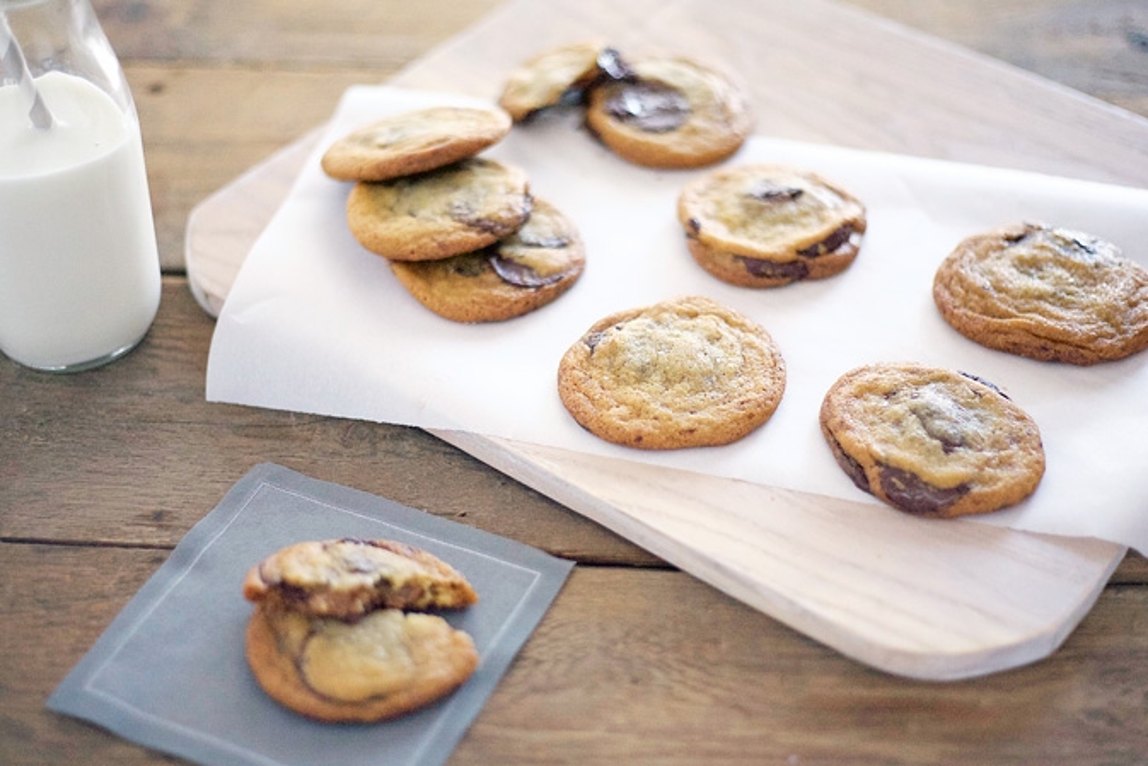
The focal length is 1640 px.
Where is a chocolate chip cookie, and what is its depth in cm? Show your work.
Pixel: (357, 628)
Edges: (249, 620), (473, 642)
Apparent span = √((473 − 249)² + (642 − 620)²) = 225 px
Physical span ≈ 7.4 cm
Depth = focal length × physical span / apparent span = 1640 × 7.4 / 225 = 53.9 cm
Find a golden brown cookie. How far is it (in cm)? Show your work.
Pixel: (357, 662)
Edges: (248, 659), (476, 666)
Apparent span = √((476 − 248)² + (666 − 659)²) = 228 px
Physical span ≈ 7.5 cm
Depth = focal length × physical span / apparent span = 1640 × 7.5 / 228 = 53.9 cm
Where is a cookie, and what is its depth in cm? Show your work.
Pixel: (355, 579)
Edges: (248, 577), (469, 584)
Apparent span = √((469 − 248)² + (584 − 577)²) = 221 px
Physical span ≈ 7.5 cm
Depth = focal length × physical span / apparent span = 1640 × 7.5 / 221 = 55.7 cm
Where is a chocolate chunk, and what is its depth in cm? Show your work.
Pixel: (649, 106)
Edges: (606, 101), (688, 111)
Apparent span = √((688 − 606)² + (111 − 101)²) = 83 px
Physical span ≈ 3.9 cm
Depth = focal length × physical span / apparent span = 1640 × 3.9 / 83 = 77.1 cm
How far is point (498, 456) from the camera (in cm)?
62.1
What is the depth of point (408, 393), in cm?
64.0
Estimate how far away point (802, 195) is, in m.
0.702
